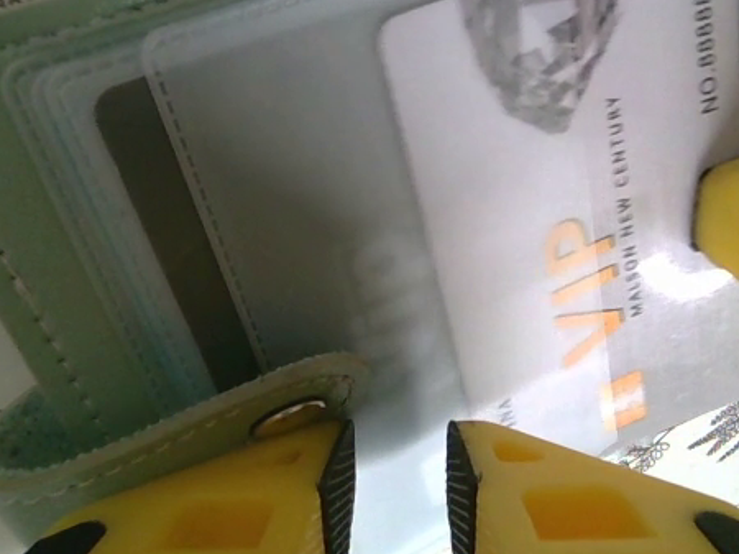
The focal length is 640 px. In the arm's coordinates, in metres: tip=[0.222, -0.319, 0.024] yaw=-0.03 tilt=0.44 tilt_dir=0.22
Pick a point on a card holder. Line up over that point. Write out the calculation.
Card holder: at (32, 196)
Where the gripper would land: (389, 435)
Error right in the picture ≈ -0.040 m
Error up in the picture ≈ 0.044 m
Picture right, in the arm's axes = (cos(yaw), sin(yaw)) = (cos(-0.03), sin(-0.03)) = (1.000, -0.030)
Picture up, in the arm's axes = (-sin(yaw), cos(yaw)) = (0.030, 1.000)
Move = error right × picture right + error up × picture up = -0.040 × (1.000, -0.030) + 0.044 × (0.030, 1.000) = (-0.039, 0.045) m
New position = tip + move = (0.222, -0.319) + (-0.039, 0.045) = (0.183, -0.274) m
Distance to move = √((-0.039)² + 0.045²) = 0.060 m
Lined up already (within 0.02 m)? 0.060 ≥ 0.02, so no
